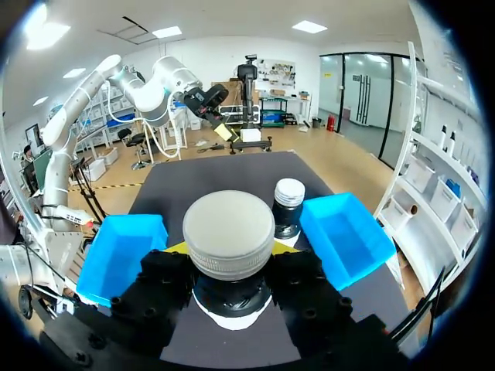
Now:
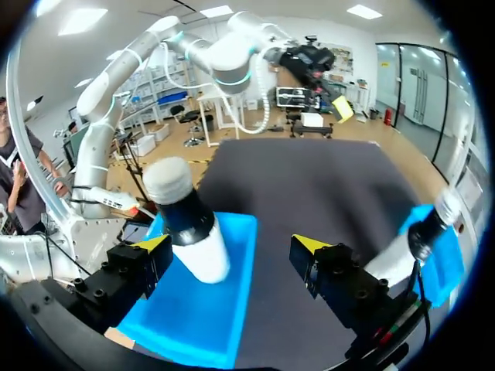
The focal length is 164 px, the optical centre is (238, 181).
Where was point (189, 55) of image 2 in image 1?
[126, 94]
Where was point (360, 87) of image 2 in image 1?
[302, 99]
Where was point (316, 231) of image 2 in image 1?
hidden
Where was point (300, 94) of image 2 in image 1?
[240, 111]
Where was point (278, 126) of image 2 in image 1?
[219, 144]
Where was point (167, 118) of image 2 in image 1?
[116, 141]
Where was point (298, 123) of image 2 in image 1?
[238, 139]
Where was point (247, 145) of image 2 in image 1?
[173, 166]
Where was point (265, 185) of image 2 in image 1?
[180, 196]
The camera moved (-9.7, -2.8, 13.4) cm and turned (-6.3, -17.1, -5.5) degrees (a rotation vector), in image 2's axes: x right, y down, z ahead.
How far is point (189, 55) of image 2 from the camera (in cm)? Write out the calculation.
Match in image 1: (126, 94)
Lens distortion: too large to triangulate
Depth by eye ~ 39.3 cm
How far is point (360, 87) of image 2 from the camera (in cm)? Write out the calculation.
Match in image 1: (302, 99)
Lens distortion: too large to triangulate
Depth by eye ~ 286.8 cm
